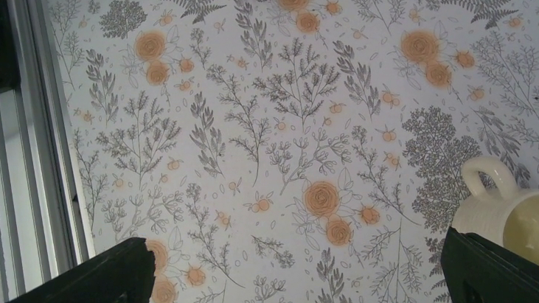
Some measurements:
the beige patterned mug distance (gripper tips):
34.4 cm
